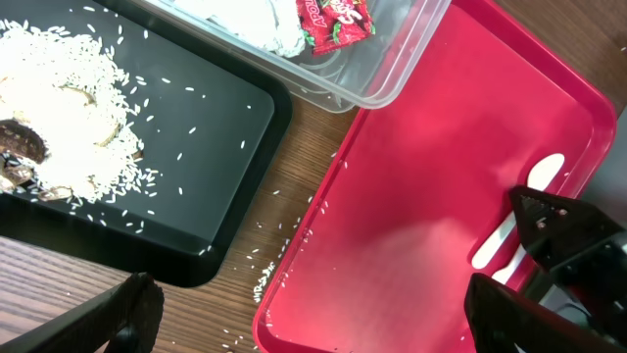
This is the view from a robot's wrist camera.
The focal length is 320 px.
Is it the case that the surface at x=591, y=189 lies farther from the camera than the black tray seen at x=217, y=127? Yes.
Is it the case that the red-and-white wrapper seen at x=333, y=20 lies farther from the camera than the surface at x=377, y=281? No.
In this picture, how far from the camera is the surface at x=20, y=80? Its depth is about 23.0 centimeters.
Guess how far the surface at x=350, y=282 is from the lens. Close to 34.6 centimeters.
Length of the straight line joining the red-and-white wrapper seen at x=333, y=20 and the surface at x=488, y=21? That's roughly 17.2 centimeters.
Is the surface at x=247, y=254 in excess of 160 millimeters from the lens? Yes.
